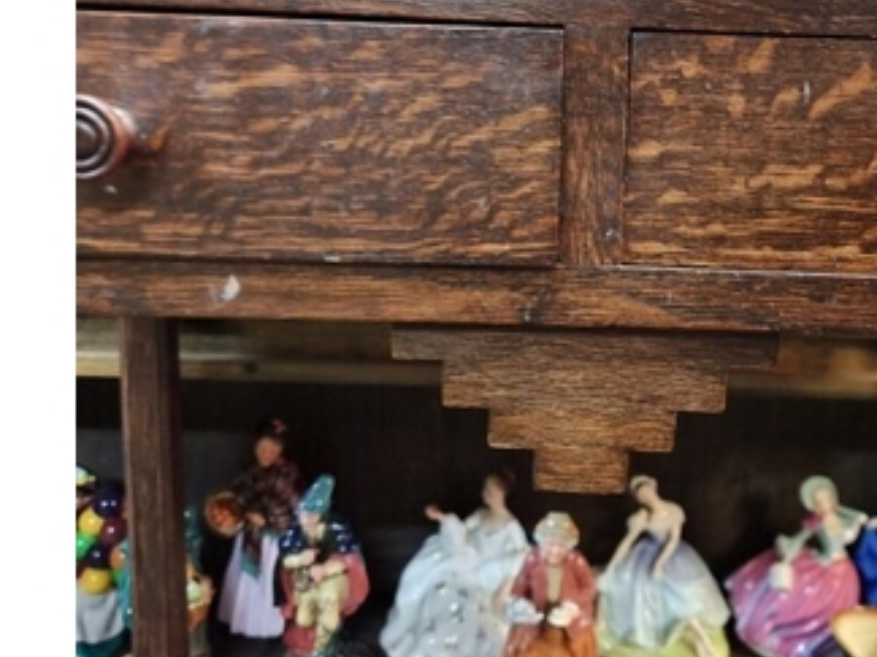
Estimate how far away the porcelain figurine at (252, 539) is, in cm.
83.3
